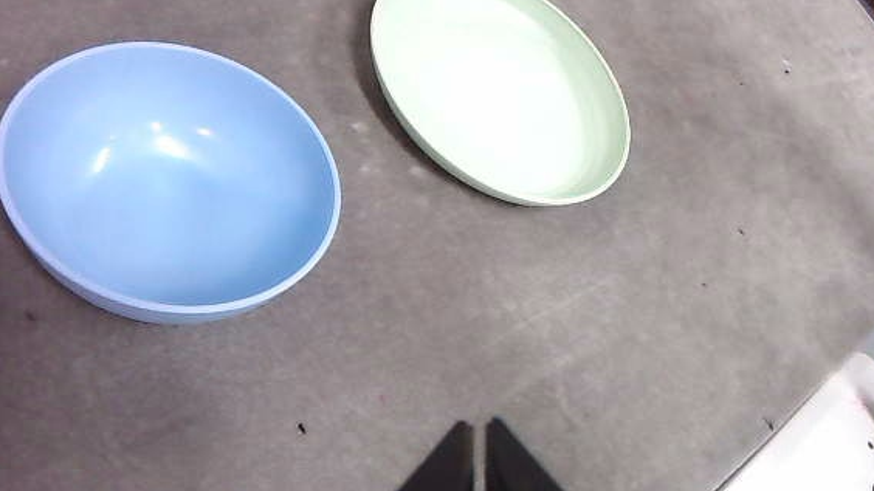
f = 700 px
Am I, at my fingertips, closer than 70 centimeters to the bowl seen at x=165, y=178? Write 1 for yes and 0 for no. 1
